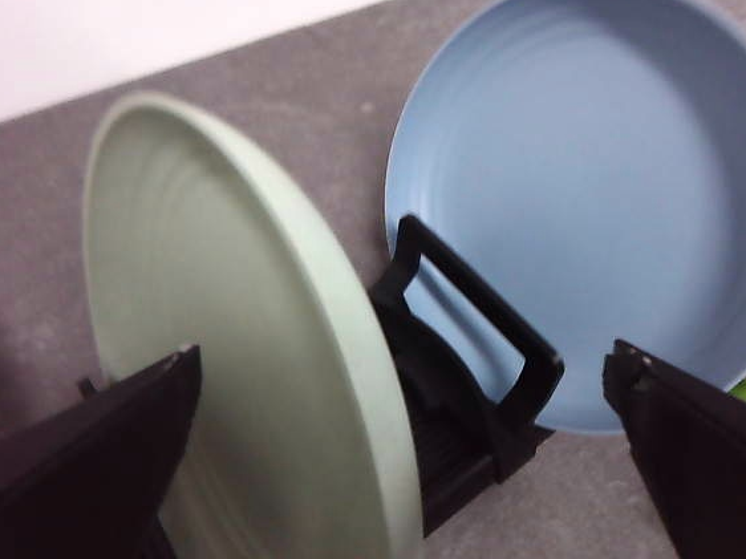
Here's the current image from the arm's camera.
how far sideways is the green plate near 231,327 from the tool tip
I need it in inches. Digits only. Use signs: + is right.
-2.2
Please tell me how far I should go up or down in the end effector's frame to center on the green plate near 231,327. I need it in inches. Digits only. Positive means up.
-0.8
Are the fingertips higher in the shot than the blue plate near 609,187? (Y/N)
N.
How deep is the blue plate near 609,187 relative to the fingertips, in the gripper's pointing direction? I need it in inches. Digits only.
6.2
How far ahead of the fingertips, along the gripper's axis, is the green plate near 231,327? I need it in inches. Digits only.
2.5
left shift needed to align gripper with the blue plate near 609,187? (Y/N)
N.
